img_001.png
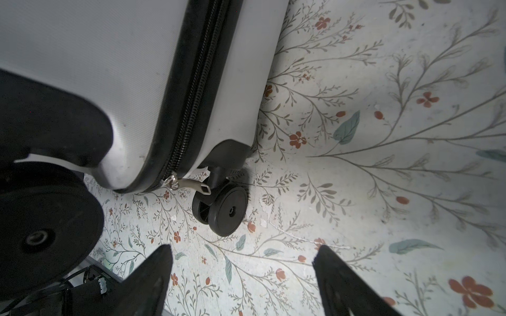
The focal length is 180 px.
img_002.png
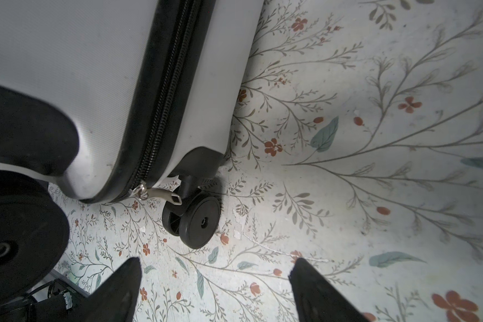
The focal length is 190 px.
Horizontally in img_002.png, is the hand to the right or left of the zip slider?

Right.

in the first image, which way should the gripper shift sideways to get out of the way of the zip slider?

Right.

